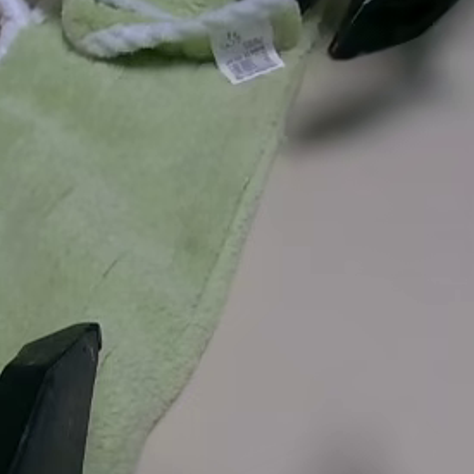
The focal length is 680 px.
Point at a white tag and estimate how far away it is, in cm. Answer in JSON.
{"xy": [249, 59], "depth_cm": 28.6}
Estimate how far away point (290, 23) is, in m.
0.28
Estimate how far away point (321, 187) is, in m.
0.25
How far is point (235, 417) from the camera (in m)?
0.19
